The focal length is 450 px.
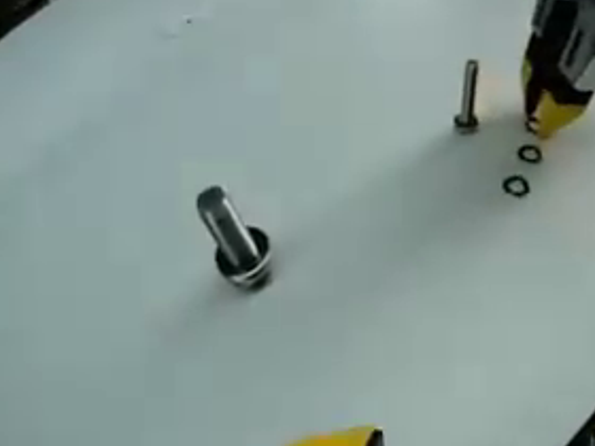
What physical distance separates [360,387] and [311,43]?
1.120ft

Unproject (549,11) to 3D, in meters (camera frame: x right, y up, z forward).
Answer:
(0.157, 0.148, 0.245)

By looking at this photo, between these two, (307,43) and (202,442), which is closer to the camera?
(202,442)

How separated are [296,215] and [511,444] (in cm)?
19.4

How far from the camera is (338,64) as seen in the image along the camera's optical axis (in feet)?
1.32

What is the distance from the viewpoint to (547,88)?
0.26m

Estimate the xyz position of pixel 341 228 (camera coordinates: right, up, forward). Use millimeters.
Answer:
(28, -3, 289)

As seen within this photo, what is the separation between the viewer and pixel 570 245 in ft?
0.78

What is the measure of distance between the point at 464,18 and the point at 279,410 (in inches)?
16.34

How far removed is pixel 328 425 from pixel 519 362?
10.8cm

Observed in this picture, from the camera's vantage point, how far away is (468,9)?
0.43 m

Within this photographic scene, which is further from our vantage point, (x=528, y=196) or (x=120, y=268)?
(x=120, y=268)

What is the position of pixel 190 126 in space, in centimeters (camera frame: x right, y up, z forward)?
(-10.2, 8.4, 39.6)

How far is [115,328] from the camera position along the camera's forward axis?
289mm

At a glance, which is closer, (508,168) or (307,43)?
(508,168)

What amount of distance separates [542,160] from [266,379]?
9.35 inches

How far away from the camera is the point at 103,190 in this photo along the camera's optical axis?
37.6 cm

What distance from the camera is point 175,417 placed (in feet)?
0.79

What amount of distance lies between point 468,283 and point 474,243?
2.9 centimetres

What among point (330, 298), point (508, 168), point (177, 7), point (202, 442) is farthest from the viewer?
point (177, 7)

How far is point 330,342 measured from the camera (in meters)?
0.24

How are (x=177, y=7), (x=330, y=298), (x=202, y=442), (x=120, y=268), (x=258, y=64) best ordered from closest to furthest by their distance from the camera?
(x=202, y=442), (x=330, y=298), (x=120, y=268), (x=258, y=64), (x=177, y=7)

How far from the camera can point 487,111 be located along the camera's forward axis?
0.33 metres
